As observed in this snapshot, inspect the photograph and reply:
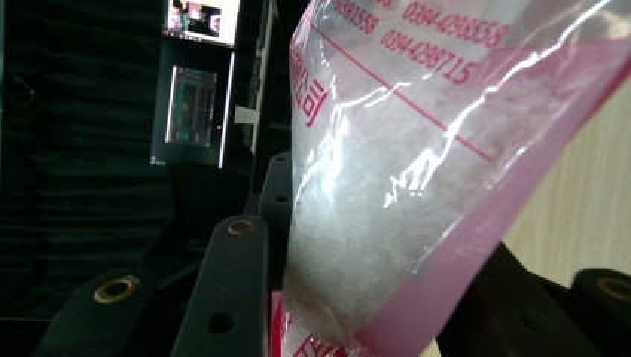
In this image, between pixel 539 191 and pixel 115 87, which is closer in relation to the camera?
pixel 539 191

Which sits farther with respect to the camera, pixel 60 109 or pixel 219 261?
pixel 60 109

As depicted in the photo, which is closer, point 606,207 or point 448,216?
point 448,216

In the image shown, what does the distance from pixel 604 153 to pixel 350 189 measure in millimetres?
189

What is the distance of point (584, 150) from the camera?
7.50 inches

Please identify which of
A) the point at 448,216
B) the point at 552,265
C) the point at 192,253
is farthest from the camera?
the point at 192,253

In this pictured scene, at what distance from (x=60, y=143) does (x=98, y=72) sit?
475 millimetres

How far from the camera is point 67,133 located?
1.867 metres

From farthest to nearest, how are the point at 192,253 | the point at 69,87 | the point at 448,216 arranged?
the point at 69,87
the point at 192,253
the point at 448,216

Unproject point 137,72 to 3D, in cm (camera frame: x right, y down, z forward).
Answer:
(-103.9, -62.5, 187.9)

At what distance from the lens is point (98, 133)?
189.5 cm

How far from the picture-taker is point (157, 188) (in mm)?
1994

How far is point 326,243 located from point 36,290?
2.630m

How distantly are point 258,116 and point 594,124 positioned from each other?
1.237 m

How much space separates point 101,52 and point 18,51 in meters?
0.419

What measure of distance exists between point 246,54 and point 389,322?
72.27 inches

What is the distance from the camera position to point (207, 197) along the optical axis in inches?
72.34

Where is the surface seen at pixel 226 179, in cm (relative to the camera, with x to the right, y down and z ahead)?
(-49.0, 0.2, 179.6)

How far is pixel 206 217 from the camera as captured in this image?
1887 mm

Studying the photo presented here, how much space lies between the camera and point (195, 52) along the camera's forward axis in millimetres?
1655

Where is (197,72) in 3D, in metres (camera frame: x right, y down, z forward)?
(-0.610, -0.553, 1.666)

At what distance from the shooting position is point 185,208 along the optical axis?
1861 mm

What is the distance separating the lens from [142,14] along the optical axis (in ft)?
6.023
